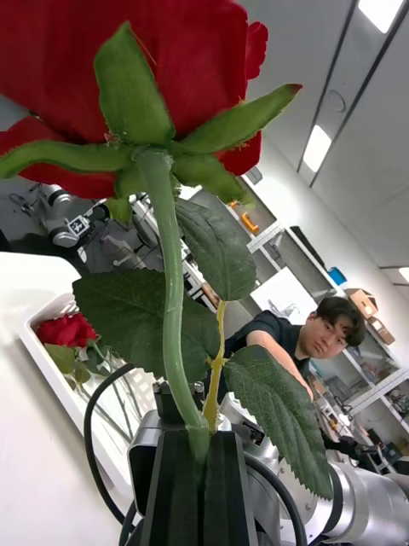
greater camera distance (the surface at <391, 269>, the surface at <47, 347>): The surface at <391, 269>.
nearer to lens (the surface at <260, 266> / the surface at <356, 14>): The surface at <356, 14>.
measured depth of the surface at <382, 136>: 10.1 feet.
depth at the surface at <124, 247>: 11.8 feet.
camera depth of the surface at <319, 26>: 9.2 feet.
